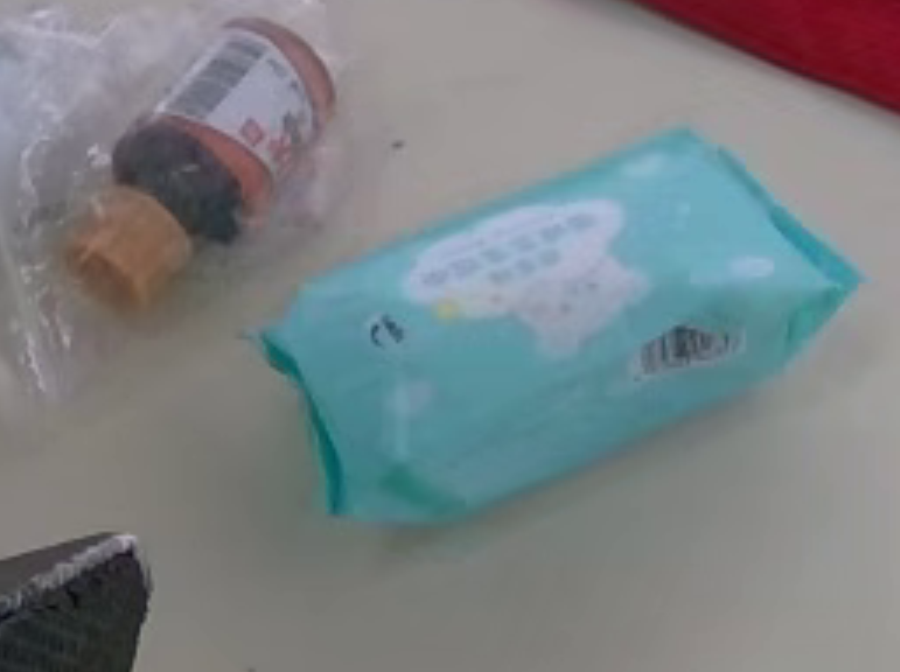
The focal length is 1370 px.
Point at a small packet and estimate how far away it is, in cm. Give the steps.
Position in the image: (492, 351)
Edge pixels: (511, 196), (618, 447)
Apparent span = √((618 - 511)² + (447 - 196)²) = 273 px
Physical span ≈ 4.6 cm
Depth = focal length × physical span / apparent span = 1370 × 4.6 / 273 = 23.1 cm
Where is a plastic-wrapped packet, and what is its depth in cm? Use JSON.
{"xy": [180, 148], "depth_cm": 25.2}
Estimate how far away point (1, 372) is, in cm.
24.6
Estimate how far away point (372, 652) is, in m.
0.218
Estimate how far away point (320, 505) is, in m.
0.233
